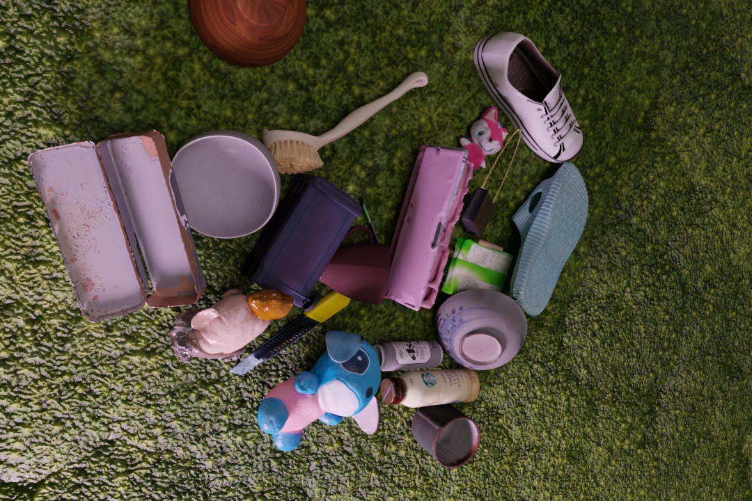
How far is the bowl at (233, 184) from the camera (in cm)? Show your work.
Opposite edges: (176, 182), (280, 182)
Real size across the line of sight ~ 12.9 cm
Size in the image = 280 - 176 = 104 px
Focal length ~ 640 px
Depth = focal length * real size / size in the image = 640 * 12.9 / 104 = 79.4 cm
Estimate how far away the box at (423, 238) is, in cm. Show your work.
Opposite edges: (447, 147), (402, 305)
Real size across the line of sight ~ 23.5 cm
Size in the image = sqrt((447 - 402)**2 + (305 - 147)**2) = 164 px
Depth = focal length * real size / size in the image = 640 * 23.5 / 164 = 91.7 cm
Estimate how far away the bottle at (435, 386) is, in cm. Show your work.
Opposite edges: (380, 392), (479, 384)
Real size across the line of sight ~ 15.5 cm
Size in the image = sqrt((479 - 380)**2 + (392 - 384)**2) = 99 px
Depth = focal length * real size / size in the image = 640 * 15.5 / 99 = 100.2 cm
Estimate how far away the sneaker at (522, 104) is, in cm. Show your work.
Opposite edges: (488, 36), (576, 154)
Real size across the line of sight ~ 22.5 cm
Size in the image = sqrt((576 - 488)**2 + (154 - 36)**2) = 147 px
Depth = focal length * real size / size in the image = 640 * 22.5 / 147 = 98.0 cm
